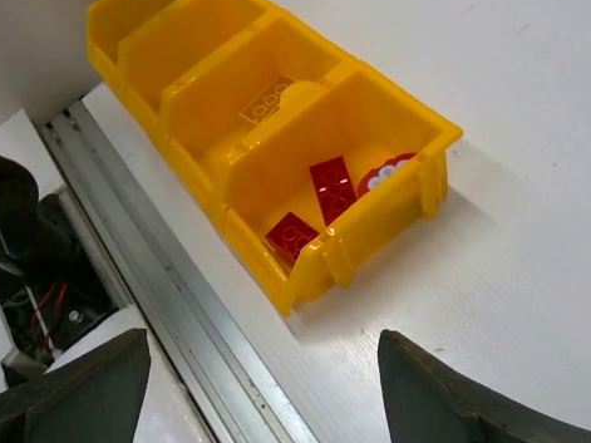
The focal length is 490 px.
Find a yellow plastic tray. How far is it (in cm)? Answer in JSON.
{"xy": [246, 99], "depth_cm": 50.0}
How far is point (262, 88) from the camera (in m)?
0.500
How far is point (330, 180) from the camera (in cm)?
42.3
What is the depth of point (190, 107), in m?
0.472
